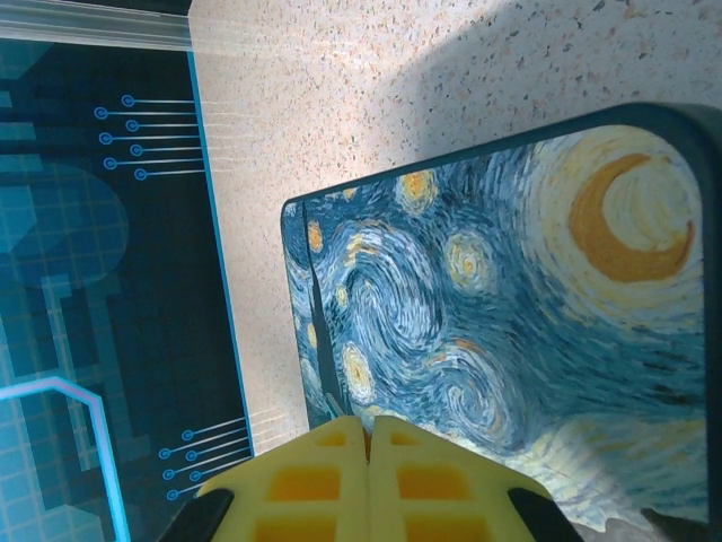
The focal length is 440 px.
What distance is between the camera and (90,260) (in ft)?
2.136

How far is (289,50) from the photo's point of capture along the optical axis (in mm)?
346

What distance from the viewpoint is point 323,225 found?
16.2cm

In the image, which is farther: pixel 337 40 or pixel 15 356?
pixel 15 356

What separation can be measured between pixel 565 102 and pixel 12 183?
71.4 cm

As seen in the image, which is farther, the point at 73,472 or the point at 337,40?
the point at 73,472

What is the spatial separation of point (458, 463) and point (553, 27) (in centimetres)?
15.3

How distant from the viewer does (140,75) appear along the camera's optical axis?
67.0 cm

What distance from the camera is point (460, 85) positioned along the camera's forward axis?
19.6 cm

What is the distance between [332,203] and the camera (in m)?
0.152

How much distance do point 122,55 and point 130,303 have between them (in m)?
0.373

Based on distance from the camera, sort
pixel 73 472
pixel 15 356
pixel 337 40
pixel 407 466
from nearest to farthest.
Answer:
pixel 407 466 → pixel 337 40 → pixel 15 356 → pixel 73 472

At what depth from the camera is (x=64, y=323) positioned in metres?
0.639

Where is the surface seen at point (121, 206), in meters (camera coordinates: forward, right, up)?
(0.667, -0.367, 0.106)

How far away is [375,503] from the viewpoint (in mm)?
60

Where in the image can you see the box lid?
(508, 306)

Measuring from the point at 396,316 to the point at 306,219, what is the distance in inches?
2.57

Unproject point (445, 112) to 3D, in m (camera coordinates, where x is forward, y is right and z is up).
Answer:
(0.207, 0.039, 0.077)
